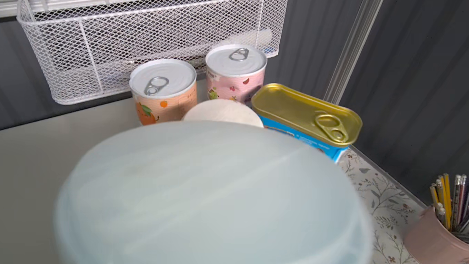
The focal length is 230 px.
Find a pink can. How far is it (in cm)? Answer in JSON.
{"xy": [237, 63], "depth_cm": 28.2}
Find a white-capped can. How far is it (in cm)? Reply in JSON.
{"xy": [163, 80], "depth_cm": 25.8}
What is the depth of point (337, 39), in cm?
67.9
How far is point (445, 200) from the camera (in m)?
0.461
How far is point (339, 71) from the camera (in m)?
0.759
